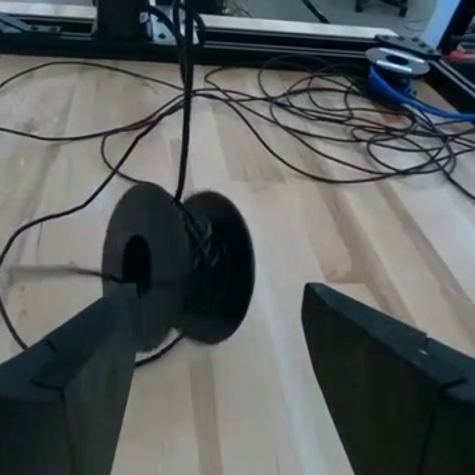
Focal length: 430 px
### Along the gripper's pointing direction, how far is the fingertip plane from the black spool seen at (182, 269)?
4.6 cm

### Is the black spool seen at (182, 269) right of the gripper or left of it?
Left

